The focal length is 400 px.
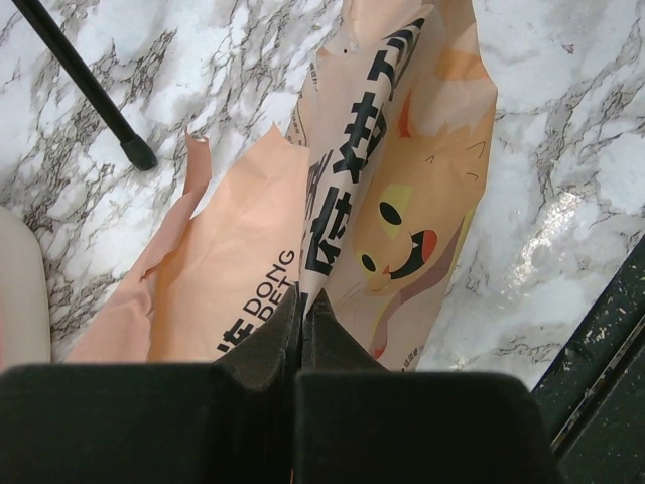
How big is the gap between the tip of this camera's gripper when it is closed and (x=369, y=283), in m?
0.032

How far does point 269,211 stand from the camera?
0.178 m

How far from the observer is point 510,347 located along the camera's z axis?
26.1cm

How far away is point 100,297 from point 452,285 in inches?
10.56

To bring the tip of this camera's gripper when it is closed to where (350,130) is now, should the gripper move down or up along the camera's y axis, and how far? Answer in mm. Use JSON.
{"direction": "up", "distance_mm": 54}

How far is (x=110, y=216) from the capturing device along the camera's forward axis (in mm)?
316

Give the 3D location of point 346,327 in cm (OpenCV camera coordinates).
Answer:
(0.9, 3.4, 16.8)

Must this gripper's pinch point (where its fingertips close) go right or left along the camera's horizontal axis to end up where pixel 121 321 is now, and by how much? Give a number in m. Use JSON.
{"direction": "left", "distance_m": 0.078}

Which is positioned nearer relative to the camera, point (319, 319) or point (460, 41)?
point (319, 319)

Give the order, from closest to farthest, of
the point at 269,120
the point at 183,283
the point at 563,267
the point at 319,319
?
the point at 319,319, the point at 183,283, the point at 563,267, the point at 269,120

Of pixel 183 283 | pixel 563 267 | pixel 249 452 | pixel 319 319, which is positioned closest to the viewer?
pixel 249 452

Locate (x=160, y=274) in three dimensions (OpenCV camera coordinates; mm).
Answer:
(-71, 12, 169)

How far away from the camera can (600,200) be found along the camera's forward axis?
26.1 centimetres

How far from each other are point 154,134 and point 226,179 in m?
0.173

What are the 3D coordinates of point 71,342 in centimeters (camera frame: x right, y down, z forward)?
(-20.2, 7.6, 31.0)

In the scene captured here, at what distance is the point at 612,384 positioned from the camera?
253 mm

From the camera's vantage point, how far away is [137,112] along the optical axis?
1.054 feet

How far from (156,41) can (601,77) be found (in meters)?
0.339

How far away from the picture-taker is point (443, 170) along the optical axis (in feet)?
0.624

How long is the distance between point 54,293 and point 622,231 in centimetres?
42.2

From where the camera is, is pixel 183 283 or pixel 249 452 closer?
pixel 249 452

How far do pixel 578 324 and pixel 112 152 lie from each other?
369mm

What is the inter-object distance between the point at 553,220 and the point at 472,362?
11.1 centimetres

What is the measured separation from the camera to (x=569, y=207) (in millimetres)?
264

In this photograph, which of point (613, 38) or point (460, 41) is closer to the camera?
point (460, 41)

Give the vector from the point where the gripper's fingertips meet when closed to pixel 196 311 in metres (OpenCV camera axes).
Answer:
(-0.047, 0.008, 0.013)

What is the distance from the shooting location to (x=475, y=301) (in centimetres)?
26.7
